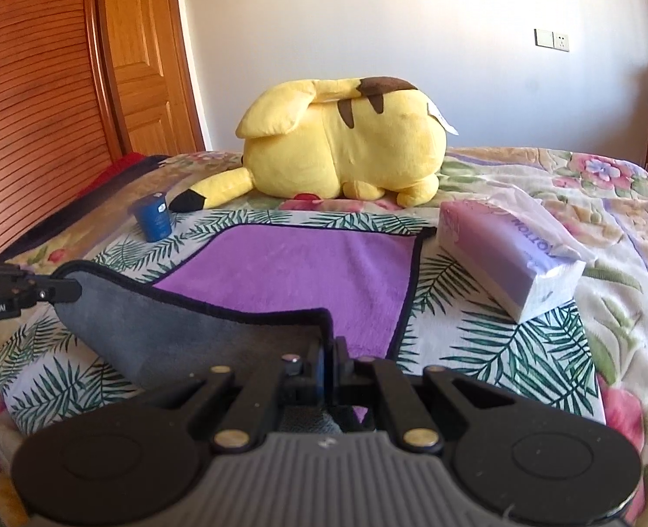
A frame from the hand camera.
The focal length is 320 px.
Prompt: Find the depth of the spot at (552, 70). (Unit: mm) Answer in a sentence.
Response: From the look of it, the spot at (552, 70) is 928 mm from the camera.

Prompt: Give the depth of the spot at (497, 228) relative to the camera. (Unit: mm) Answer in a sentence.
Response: The scene depth at the spot at (497, 228) is 262 mm.

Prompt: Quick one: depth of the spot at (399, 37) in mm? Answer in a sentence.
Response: Seen from the camera, the spot at (399, 37) lies at a depth of 1128 mm.

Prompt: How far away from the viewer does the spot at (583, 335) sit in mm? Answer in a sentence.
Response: Relative to the camera, the spot at (583, 335) sits at a depth of 211 mm.

